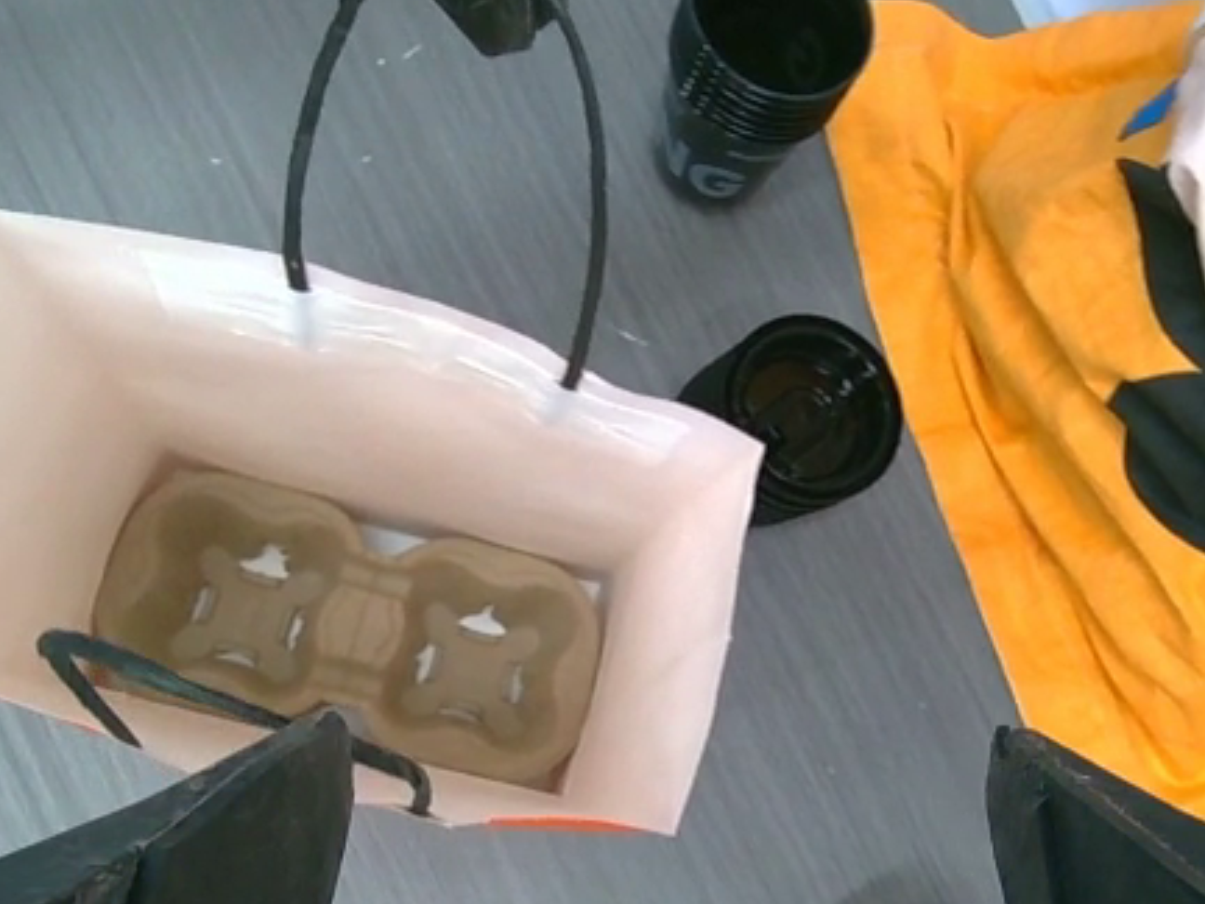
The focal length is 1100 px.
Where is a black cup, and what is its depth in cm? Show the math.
Pixel: (771, 40)
Edges: (670, 64), (851, 83)
Size in the image = √((851 - 670)² + (83 - 64)²) = 182 px
Real size ≈ 8.6 cm
Depth = focal length × real size / size in the image = 1100 × 8.6 / 182 = 52.0 cm
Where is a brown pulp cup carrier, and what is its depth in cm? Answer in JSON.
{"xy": [244, 584], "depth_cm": 50.8}
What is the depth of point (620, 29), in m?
0.606
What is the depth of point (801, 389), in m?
0.519
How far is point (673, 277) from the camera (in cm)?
59.5
